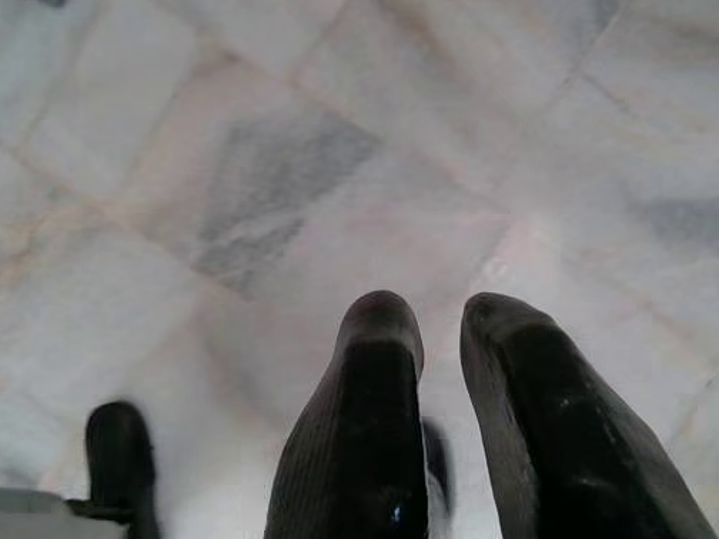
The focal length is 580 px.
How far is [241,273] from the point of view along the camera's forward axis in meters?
0.684

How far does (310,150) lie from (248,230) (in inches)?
4.77

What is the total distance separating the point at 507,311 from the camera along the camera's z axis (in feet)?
0.276

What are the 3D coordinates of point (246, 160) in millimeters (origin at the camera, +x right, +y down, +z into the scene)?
(-138, -133, 703)

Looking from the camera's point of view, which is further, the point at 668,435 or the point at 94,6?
the point at 94,6

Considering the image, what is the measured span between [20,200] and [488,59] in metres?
0.605

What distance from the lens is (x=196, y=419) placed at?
666mm

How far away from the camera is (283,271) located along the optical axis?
0.678m

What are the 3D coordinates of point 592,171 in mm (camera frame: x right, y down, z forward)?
(271, -114, 659)

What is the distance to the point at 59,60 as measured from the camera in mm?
751

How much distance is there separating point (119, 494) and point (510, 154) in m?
0.576

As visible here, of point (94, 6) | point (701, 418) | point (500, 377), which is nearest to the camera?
point (500, 377)

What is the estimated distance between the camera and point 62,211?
71.9 cm

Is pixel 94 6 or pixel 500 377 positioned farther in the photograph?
pixel 94 6

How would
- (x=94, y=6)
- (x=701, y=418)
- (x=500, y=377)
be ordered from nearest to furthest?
(x=500, y=377) → (x=701, y=418) → (x=94, y=6)

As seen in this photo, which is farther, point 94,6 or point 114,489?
point 94,6

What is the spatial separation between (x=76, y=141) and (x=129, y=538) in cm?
47.5

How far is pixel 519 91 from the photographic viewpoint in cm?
68.1

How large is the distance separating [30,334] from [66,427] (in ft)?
0.396

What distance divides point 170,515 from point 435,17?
26.31 inches

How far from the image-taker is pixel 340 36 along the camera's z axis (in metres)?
0.715

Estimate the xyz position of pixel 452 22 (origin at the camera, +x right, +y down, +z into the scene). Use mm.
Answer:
(115, -305, 703)

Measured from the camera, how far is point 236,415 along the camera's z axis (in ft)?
2.171
